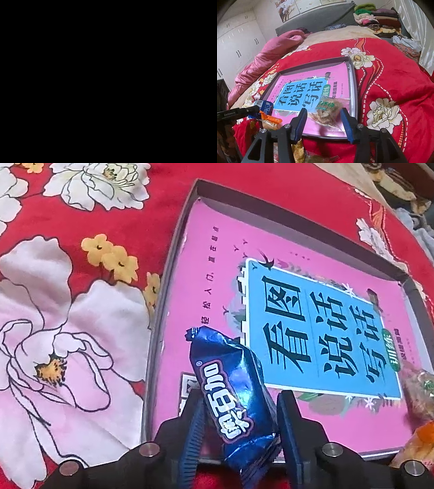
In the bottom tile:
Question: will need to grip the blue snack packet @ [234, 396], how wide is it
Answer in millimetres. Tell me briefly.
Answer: The blue snack packet @ [234, 396] has a width of 27 millimetres.

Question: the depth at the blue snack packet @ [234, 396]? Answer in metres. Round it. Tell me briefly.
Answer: Along the camera's viewing axis, the blue snack packet @ [234, 396] is 0.11 metres out.

